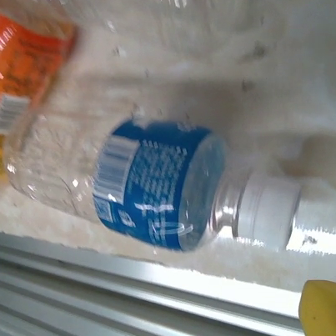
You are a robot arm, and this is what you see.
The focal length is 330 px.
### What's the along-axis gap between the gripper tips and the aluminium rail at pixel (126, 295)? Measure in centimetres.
About 11.5 centimeters.

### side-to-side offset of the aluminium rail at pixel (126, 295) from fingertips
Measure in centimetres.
Left by 1.2 centimeters.

